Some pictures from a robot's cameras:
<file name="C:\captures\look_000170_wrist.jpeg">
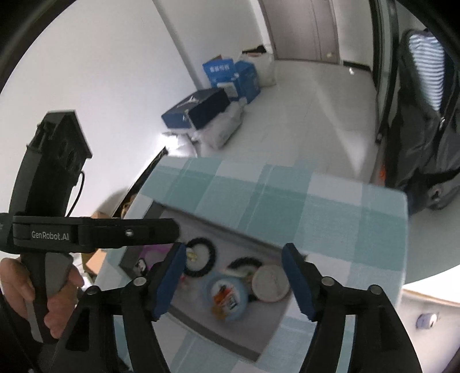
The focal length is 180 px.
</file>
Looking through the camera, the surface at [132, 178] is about 91.3 cm away.
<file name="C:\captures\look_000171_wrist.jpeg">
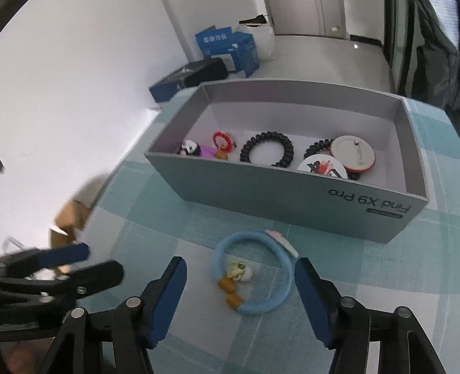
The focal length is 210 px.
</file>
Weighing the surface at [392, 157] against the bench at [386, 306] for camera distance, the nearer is the bench at [386, 306].
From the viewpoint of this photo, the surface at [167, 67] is 99.5 cm away.
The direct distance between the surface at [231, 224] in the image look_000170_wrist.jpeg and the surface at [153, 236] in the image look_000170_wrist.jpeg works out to 12.6 cm.
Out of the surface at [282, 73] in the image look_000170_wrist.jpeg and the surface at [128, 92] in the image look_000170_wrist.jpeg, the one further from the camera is the surface at [282, 73] in the image look_000170_wrist.jpeg.
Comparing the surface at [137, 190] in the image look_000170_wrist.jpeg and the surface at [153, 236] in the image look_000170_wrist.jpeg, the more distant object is the surface at [137, 190] in the image look_000170_wrist.jpeg.
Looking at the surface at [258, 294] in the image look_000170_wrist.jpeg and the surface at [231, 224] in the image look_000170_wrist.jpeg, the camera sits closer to the surface at [258, 294] in the image look_000170_wrist.jpeg.
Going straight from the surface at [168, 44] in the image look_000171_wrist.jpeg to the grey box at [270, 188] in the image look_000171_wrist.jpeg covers 122.5 cm.
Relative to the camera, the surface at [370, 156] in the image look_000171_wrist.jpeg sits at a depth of 14.3 cm.
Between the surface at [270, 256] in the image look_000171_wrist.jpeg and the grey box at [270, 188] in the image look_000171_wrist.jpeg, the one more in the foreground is the grey box at [270, 188] in the image look_000171_wrist.jpeg.
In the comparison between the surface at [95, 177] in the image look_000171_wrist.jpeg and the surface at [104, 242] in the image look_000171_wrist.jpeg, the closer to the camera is the surface at [104, 242] in the image look_000171_wrist.jpeg.
